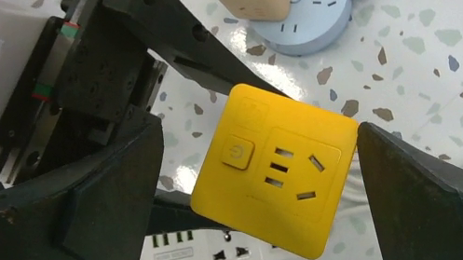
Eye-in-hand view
Suppose someone insists the yellow cube at pixel [272, 177] is not farther from the camera than the light blue round socket. Are they wrong or right?
right
Dragging the light blue round socket to the right in the image: away from the centre or toward the centre?
away from the centre
Scanning this photo from top to bottom, which of the yellow cube at pixel [272, 177] or the light blue round socket do you reach last?
the yellow cube
A list sorted from nearest to farthest from the camera puts the light blue round socket before the yellow cube at pixel [272, 177]. Is that order wrong or correct?
wrong
